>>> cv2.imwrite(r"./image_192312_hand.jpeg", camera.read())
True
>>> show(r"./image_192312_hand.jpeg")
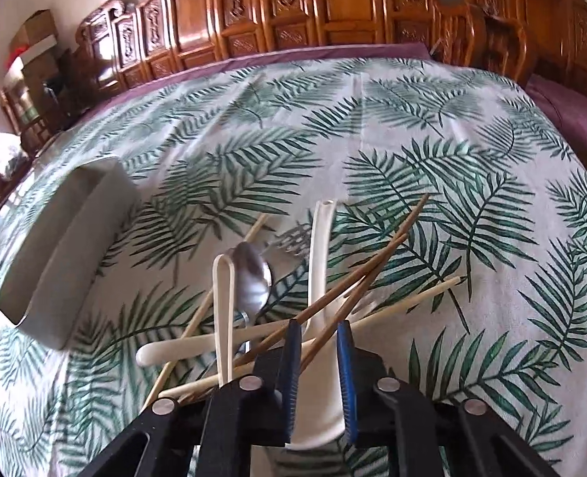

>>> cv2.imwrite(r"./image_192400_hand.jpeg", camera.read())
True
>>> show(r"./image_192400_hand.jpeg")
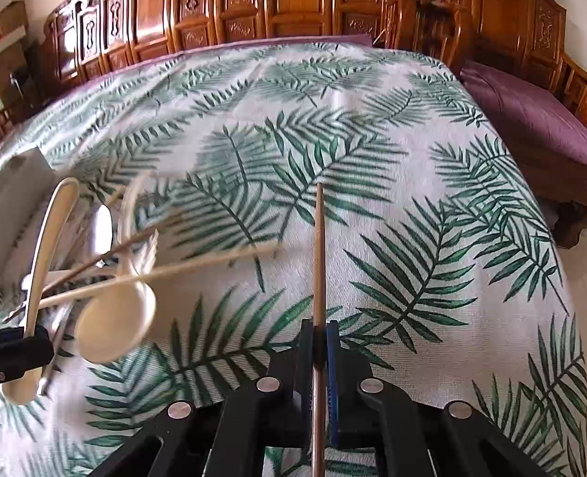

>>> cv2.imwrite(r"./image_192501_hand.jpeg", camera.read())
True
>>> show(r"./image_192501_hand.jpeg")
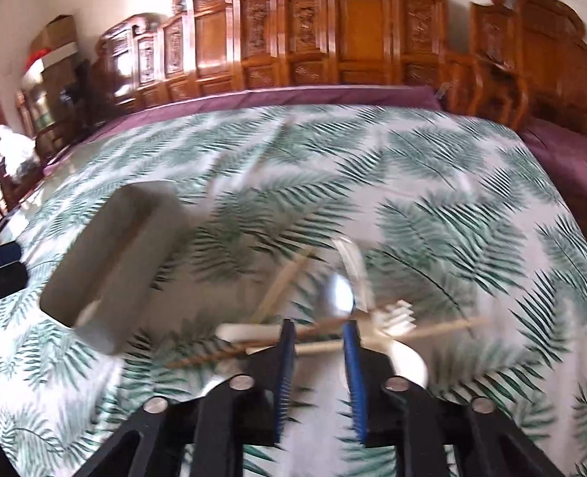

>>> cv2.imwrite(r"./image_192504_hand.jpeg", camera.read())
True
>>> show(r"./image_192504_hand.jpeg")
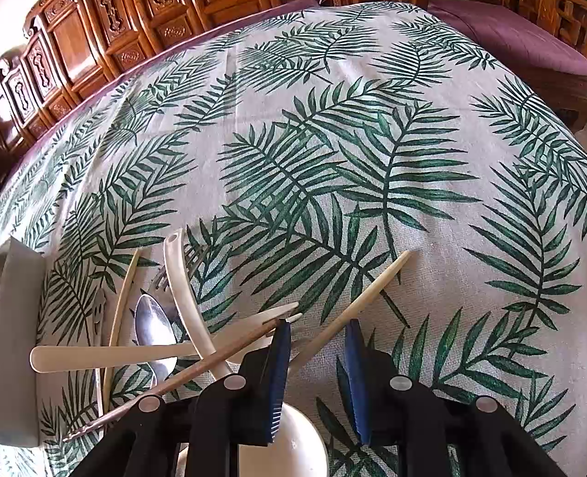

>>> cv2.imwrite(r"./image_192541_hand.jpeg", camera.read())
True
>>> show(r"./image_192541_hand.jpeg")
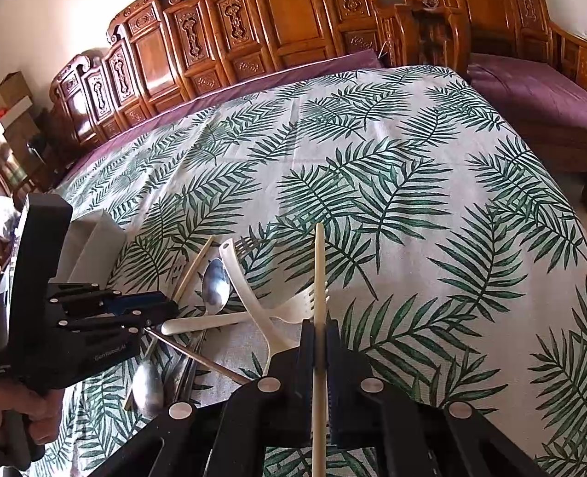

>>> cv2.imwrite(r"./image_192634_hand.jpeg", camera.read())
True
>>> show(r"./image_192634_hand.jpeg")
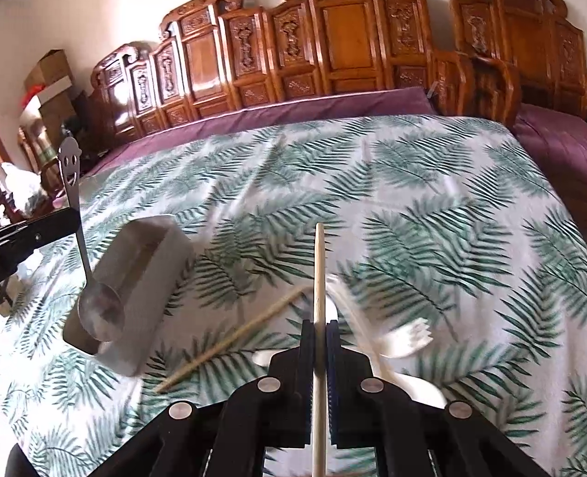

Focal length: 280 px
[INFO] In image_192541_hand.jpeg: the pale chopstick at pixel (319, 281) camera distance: 0.139m.
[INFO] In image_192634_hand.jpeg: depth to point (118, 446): 0.189m.
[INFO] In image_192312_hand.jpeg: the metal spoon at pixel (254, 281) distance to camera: 0.168m.
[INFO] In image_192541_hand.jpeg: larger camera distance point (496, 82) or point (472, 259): Point (496, 82).
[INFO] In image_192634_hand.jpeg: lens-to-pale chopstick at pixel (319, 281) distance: 0.139m.
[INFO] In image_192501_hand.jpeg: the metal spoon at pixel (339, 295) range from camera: 0.222m.
